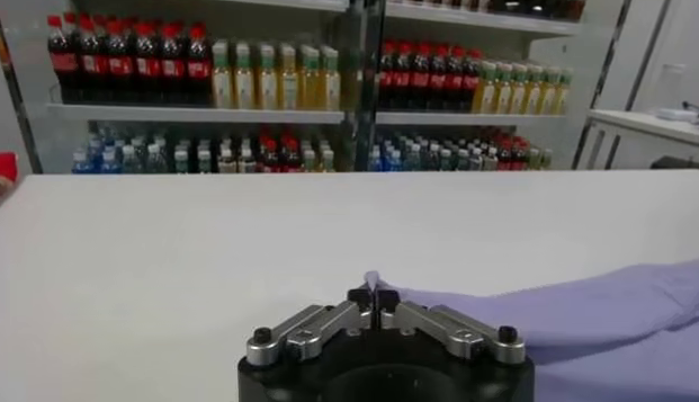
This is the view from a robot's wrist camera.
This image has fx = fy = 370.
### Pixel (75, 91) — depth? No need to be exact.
1.08 m.

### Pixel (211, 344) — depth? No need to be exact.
0.24 m.

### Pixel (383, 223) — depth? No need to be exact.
0.41 m.

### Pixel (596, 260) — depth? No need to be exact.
0.37 m.

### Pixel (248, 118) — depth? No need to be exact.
1.19 m.

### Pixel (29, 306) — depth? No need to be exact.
0.26 m.

